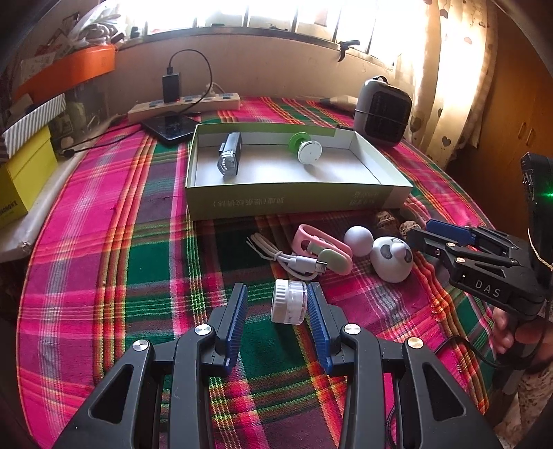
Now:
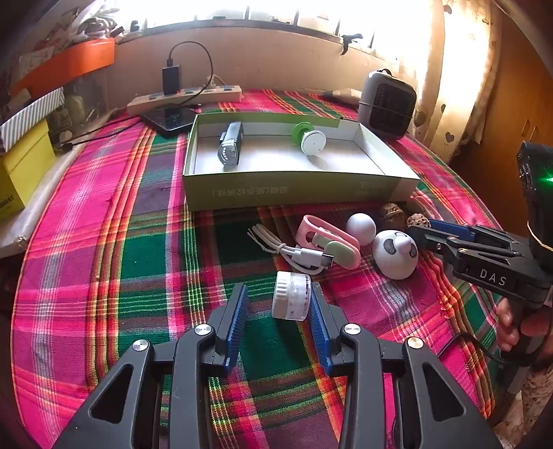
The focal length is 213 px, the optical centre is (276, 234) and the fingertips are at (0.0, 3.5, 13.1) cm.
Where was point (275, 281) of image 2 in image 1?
[273, 287]
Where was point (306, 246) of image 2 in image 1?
[301, 253]
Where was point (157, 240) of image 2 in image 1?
[161, 248]
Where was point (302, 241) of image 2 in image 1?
[298, 249]
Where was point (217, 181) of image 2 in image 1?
[216, 192]
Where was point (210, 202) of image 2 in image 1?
[210, 212]
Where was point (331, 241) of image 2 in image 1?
[325, 249]
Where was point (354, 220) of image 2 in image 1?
[352, 231]
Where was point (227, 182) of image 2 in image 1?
[227, 194]
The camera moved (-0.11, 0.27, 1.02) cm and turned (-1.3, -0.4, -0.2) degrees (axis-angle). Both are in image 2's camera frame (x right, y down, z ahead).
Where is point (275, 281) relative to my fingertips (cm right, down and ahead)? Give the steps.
Match in image 1: (273, 287)
Lens distortion: small
Corrected for the turn = (273, 287) rotated by (1.3, 0.4, 0.2) degrees = (274, 282)
Shift in x = 274 − 275 = -1 px, too small to triangulate
Estimated depth ≈ 13.8 cm
Right of the camera = (x − centre x) × depth / focal length = (275 − 276) × 13.8 / 213 = -0.1 cm
Down from the camera = (y − centre y) × depth / focal length = (281 − 234) × 13.8 / 213 = 3.0 cm
From the fingertips = (right, down, depth) − fingertips = (-0.1, 3.0, 13.8) − (0.0, 3.5, 13.1) = (-0.1, -0.5, 0.7) cm
Between the fingers? maybe
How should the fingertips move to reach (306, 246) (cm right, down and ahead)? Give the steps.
Match in image 1: (301, 253)
Lens distortion: small
Corrected for the turn = (301, 253) rotated by (1.3, 0.4, 0.2) degrees = (302, 248)
Shift in x = 302 − 306 = -4 px, too small to triangulate
Estimated depth ≈ 14.6 cm
Right of the camera = (x − centre x) × depth / focal length = (306 − 276) × 14.6 / 213 = 2.1 cm
Down from the camera = (y − centre y) × depth / focal length = (246 − 234) × 14.6 / 213 = 0.8 cm
From the fingertips = (right, down, depth) − fingertips = (2.1, 0.8, 14.6) − (0.0, 3.5, 13.1) = (2.1, -2.7, 1.5) cm
Between the fingers? no
